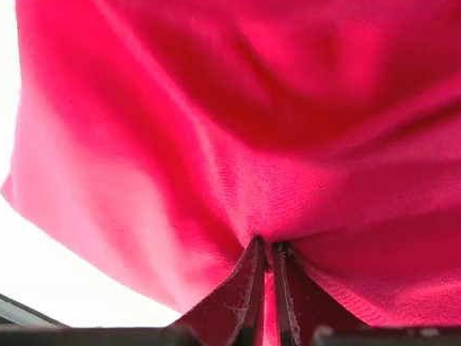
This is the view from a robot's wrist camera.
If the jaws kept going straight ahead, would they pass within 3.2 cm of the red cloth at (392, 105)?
no

